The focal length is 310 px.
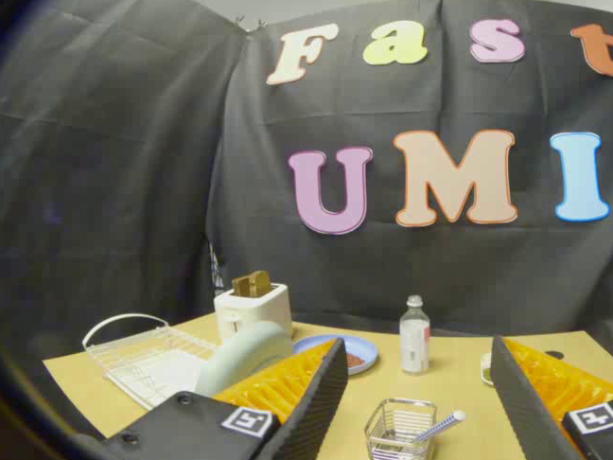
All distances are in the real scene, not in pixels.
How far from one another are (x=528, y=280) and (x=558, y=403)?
829 millimetres

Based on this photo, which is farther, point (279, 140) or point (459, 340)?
point (279, 140)

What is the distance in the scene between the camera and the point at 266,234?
1132 millimetres

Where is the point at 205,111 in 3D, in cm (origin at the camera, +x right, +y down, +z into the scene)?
(-45.0, -51.6, 112.9)

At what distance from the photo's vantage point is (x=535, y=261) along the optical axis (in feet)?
2.216

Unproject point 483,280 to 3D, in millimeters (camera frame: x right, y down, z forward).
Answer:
(496, 175, 770)

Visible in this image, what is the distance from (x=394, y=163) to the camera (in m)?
0.909

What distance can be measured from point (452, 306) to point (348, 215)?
18.19 inches

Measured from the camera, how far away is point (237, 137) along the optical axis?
1167 millimetres

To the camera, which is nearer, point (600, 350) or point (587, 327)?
point (600, 350)

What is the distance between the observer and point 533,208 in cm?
68.6

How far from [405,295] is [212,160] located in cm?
92.2

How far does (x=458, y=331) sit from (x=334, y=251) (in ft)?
1.620

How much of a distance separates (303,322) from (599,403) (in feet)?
3.603

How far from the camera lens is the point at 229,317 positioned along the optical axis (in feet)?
2.112

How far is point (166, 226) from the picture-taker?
3.389 ft

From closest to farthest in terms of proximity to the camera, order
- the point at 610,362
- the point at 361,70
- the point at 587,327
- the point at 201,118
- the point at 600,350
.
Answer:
the point at 610,362
the point at 600,350
the point at 587,327
the point at 361,70
the point at 201,118

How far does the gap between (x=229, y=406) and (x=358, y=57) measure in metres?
1.217

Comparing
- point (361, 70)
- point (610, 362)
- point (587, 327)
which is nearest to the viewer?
point (610, 362)

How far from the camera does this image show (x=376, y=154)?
942 mm

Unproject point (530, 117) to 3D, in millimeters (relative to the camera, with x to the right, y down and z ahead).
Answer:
(632, -398, 686)

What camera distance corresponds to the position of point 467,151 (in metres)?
0.789

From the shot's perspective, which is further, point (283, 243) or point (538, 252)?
point (283, 243)
